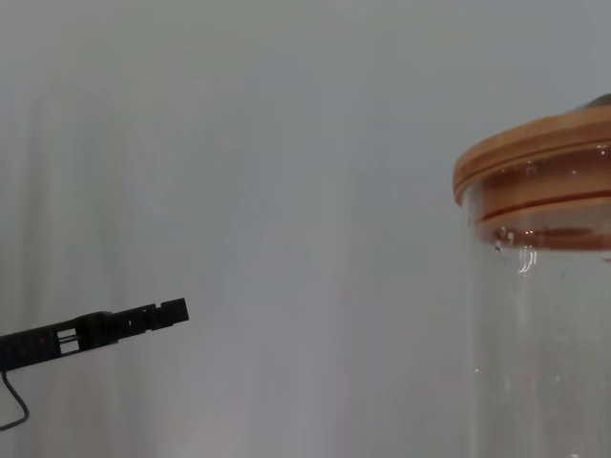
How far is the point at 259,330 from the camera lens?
0.410 meters

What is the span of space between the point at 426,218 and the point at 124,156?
22.8 centimetres

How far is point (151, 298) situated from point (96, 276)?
0.045 meters

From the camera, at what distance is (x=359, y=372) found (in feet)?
1.305

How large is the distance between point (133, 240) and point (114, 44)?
0.154 meters

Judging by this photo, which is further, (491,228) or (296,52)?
(296,52)

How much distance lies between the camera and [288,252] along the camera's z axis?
41.3cm

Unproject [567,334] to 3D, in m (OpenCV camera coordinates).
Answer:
(0.109, 0.045, 0.250)

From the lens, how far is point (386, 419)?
39.2cm

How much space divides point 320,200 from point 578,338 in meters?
0.208

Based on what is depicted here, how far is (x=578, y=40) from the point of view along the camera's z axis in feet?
1.280

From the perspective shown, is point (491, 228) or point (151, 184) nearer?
point (491, 228)

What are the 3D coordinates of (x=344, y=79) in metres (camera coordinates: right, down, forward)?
(0.023, -0.110, 0.420)

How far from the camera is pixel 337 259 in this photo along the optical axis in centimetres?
40.8

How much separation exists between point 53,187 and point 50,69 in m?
0.095

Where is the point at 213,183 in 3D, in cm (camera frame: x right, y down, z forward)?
(-7.3, -3.5, 42.6)

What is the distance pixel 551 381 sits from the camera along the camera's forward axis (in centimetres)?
24.9

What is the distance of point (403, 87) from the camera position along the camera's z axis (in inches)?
16.24

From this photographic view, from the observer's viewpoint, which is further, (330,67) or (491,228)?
(330,67)

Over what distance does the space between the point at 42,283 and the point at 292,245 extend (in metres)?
0.189

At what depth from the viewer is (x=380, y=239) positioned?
0.405 m
